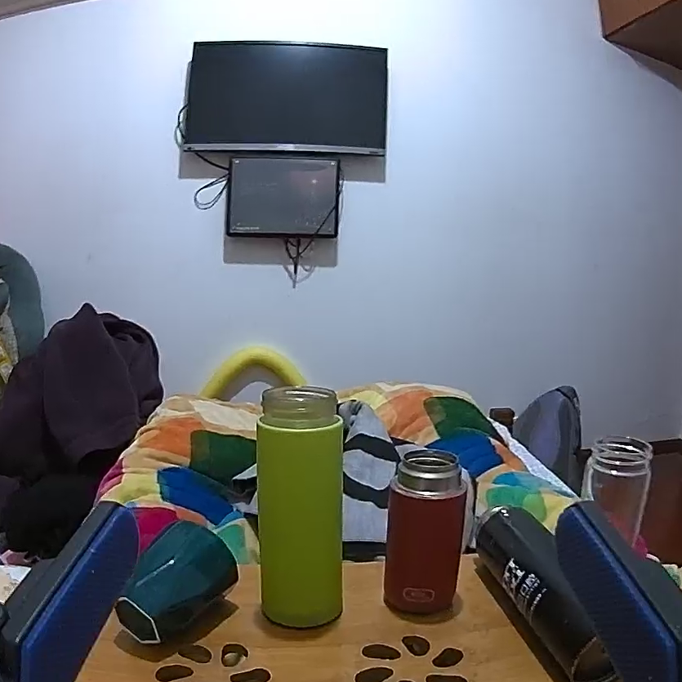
Does reaching the dark television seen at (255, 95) with the camera take a longer move than reaching the lime green bottle seen at (300, 426)? yes
Which of the dark television or the lime green bottle seen at (300, 426) would a ball rolled straight from the camera at constant speed take longer to hit, if aimed at each in turn? the dark television
Reading the picture as a north-up map, is the lime green bottle seen at (300, 426) further north than the dark television? no
Which word should go in the gap of 'in real life, the dark television is ___ than the lime green bottle seen at (300, 426)', smaller or bigger? bigger
Could the robot's hand more easily wrap fully around the dark television than around the lime green bottle seen at (300, 426)? no
